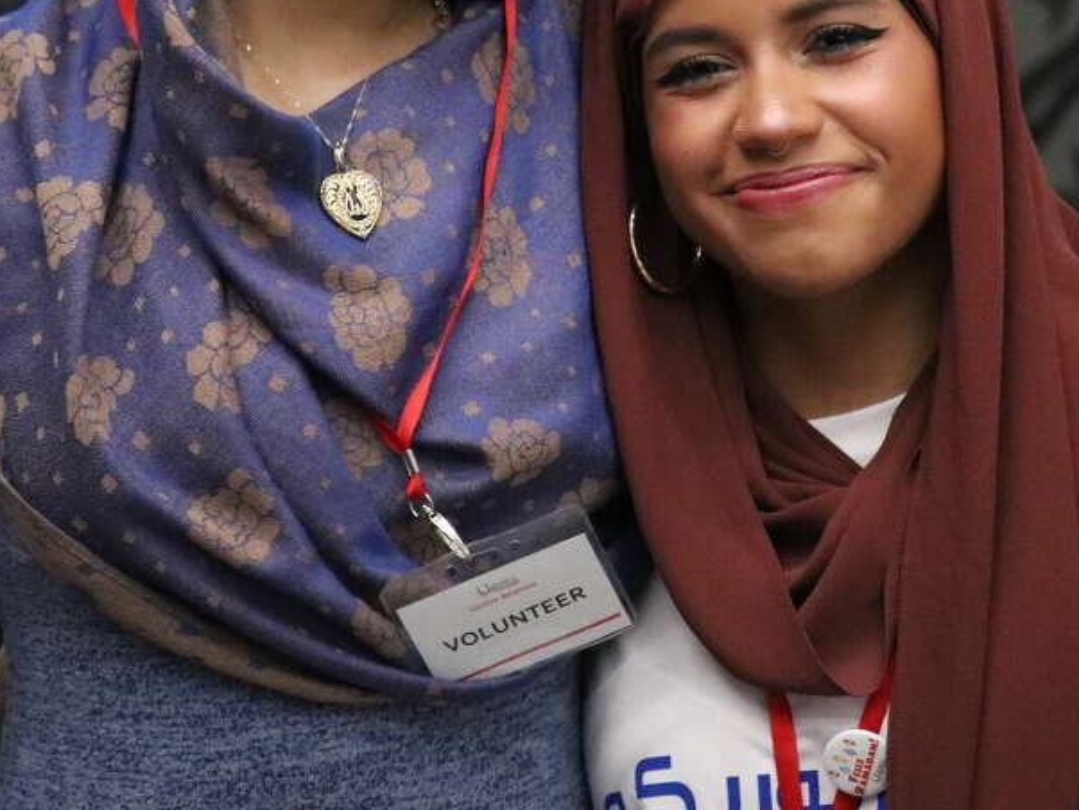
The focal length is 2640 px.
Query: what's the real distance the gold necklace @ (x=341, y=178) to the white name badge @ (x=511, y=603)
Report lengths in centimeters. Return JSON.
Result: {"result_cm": 19.7}
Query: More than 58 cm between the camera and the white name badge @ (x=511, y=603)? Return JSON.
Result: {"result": true}
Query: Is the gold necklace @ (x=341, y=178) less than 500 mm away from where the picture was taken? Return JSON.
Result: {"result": false}
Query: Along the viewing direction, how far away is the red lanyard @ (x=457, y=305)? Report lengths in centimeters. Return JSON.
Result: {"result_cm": 114.9}
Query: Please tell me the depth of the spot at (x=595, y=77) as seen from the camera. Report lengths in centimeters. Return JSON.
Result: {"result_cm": 123.2}
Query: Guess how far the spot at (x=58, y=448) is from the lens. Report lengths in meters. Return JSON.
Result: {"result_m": 1.096}
